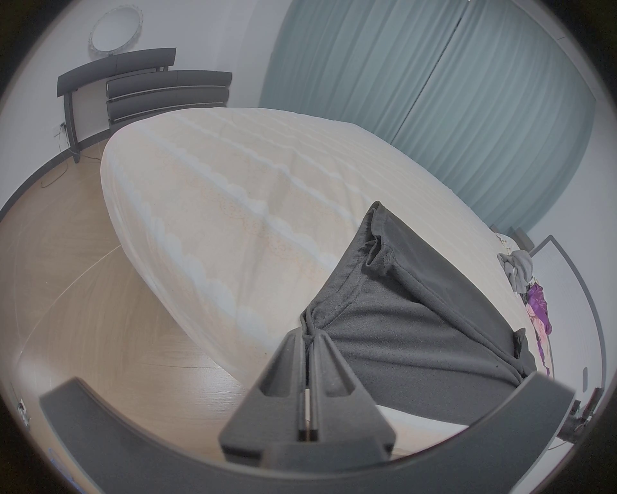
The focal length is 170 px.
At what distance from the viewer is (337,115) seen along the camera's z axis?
53.86 inches

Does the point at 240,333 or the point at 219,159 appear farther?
the point at 219,159

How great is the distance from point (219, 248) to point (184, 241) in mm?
31

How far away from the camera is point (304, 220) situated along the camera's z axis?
0.520 feet

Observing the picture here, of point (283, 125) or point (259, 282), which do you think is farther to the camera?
point (283, 125)

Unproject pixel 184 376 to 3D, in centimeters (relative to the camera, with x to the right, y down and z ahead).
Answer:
(-49.3, 51.6, 46.8)

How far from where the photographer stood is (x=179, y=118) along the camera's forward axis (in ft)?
0.743

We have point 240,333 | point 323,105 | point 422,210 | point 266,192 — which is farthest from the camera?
point 323,105

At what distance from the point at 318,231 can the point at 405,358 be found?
0.422 feet

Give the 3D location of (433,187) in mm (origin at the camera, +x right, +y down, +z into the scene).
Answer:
(540, -260, 592)

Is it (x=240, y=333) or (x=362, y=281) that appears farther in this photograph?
(x=362, y=281)

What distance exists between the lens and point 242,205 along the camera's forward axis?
0.143 meters

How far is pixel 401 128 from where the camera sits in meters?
1.159

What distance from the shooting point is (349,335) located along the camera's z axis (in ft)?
0.327

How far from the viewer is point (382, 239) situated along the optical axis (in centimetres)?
14.3

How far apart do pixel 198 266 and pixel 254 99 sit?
237.6 centimetres

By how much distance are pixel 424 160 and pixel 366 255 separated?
1.665 meters

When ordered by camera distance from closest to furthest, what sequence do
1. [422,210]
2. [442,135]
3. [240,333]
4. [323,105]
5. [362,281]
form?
[240,333] < [362,281] < [422,210] < [442,135] < [323,105]

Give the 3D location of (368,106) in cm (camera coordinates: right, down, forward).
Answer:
(55.1, -127.9, 118.7)

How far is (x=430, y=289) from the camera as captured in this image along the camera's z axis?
5.21 inches

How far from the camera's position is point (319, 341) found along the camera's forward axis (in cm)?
7.4

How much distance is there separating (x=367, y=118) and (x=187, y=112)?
1576 millimetres

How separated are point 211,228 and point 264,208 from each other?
0.051 metres
